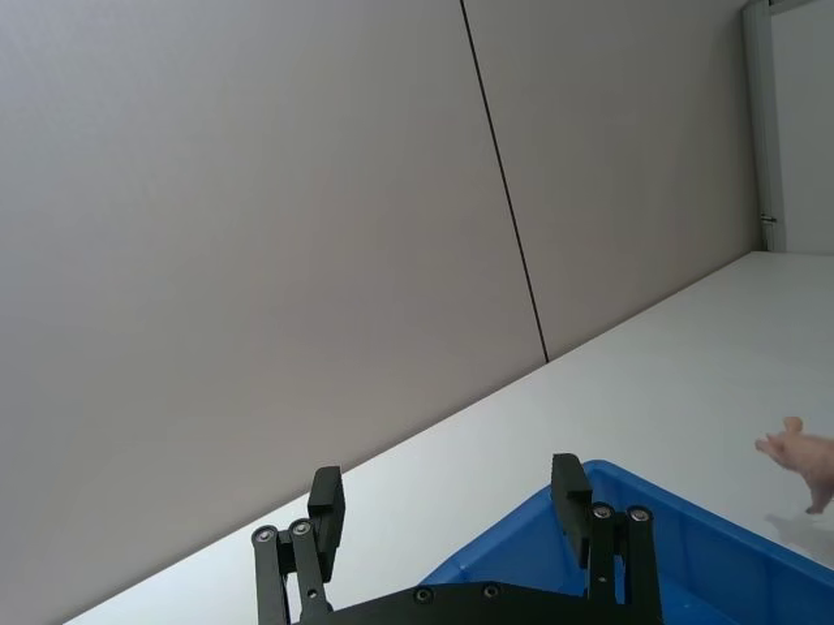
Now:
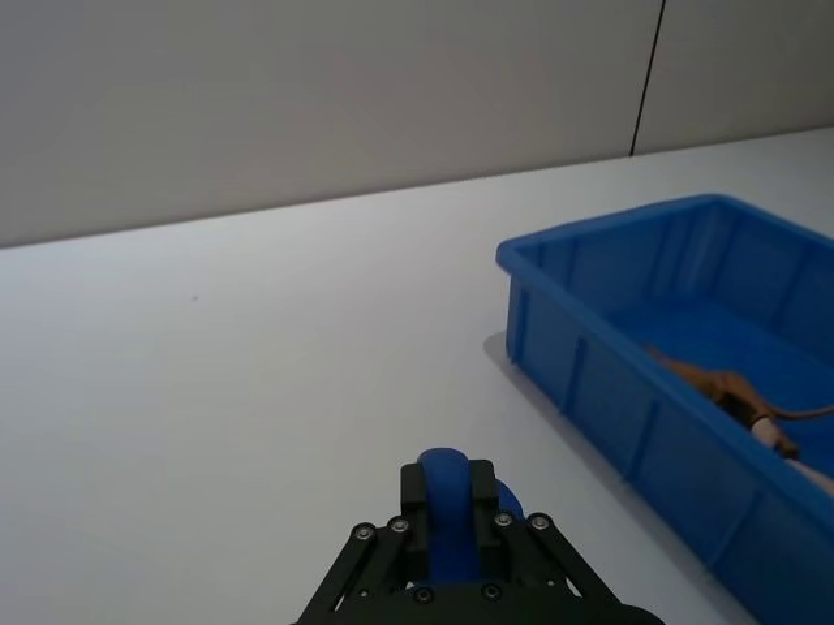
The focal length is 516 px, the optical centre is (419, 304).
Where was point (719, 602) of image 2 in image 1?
out of view
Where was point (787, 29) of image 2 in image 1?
[637, 218]
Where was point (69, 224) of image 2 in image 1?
out of view
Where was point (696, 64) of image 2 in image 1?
[572, 272]
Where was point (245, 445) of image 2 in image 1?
out of view
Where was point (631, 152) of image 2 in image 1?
[546, 358]
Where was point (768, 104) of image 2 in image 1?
[653, 273]
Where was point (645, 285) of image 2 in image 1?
[559, 576]
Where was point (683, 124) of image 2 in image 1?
[585, 318]
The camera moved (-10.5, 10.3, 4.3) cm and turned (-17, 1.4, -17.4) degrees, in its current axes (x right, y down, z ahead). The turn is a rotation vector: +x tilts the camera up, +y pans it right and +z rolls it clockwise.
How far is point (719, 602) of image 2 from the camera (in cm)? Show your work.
Match in image 1: out of view, so can't triangulate
Estimated depth ~ 19.6 cm
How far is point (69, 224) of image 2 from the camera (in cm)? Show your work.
Match in image 1: out of view, so can't triangulate
Estimated depth ~ 41.3 cm
